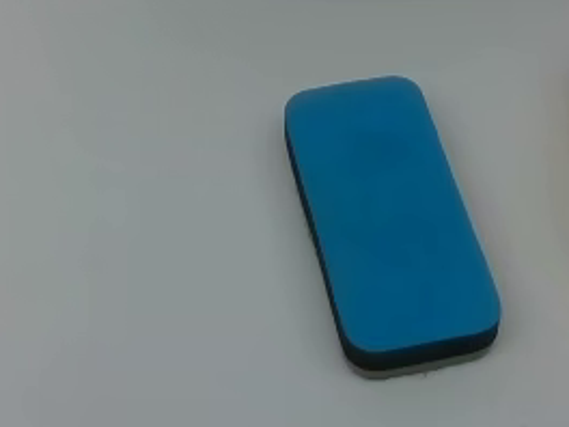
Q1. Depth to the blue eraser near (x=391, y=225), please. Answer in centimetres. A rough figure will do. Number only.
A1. 42

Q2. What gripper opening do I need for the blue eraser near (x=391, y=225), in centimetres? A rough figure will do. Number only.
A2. 5

